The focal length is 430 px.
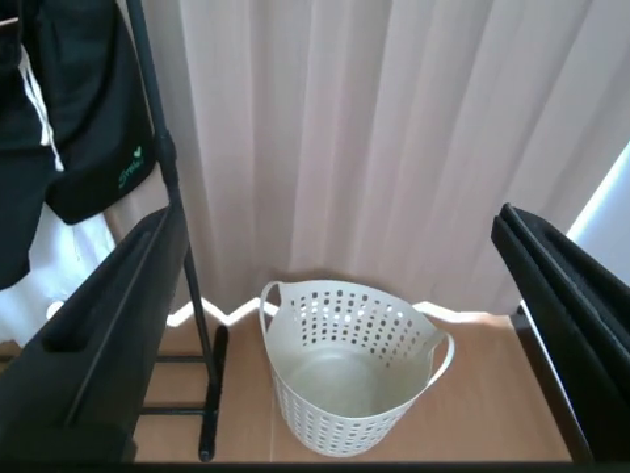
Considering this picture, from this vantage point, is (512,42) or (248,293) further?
(248,293)

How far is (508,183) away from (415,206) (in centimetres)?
25.6

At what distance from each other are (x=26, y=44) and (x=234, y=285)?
2.918 feet

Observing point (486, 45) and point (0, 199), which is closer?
point (0, 199)

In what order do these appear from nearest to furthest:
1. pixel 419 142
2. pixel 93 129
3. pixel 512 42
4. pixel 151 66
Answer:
pixel 151 66, pixel 93 129, pixel 512 42, pixel 419 142

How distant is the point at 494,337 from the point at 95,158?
1.33 metres

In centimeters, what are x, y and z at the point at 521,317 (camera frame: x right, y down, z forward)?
(71.3, 27.9, 146.3)

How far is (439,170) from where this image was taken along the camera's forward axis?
1.10 m

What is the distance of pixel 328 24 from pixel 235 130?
334 mm

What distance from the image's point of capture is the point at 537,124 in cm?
101.9

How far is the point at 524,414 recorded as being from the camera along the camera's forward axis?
1.25 meters

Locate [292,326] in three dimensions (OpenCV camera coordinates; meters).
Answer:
(-0.065, 0.251, 1.179)

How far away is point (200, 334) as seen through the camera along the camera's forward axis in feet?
3.44

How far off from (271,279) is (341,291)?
0.919 feet

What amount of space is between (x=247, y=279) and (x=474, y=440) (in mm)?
825

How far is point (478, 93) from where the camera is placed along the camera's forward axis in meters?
0.95

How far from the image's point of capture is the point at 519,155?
1083 mm

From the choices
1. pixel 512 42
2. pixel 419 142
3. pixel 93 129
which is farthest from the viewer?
pixel 419 142

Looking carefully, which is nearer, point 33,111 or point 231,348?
point 33,111

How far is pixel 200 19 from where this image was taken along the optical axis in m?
0.78

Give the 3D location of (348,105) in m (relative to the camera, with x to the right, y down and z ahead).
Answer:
(0.074, -0.292, 0.949)

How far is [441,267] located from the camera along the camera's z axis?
1380 millimetres

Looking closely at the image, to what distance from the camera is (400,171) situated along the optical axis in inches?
42.86
